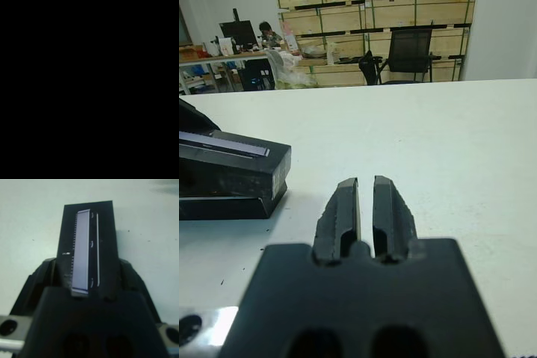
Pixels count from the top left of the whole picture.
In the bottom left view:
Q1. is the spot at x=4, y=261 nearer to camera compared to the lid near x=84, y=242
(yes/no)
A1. no

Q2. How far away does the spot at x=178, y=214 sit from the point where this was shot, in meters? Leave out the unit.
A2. 0.171

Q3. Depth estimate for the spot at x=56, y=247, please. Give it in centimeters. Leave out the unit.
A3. 18.1

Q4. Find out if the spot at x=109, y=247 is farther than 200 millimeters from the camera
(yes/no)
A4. no

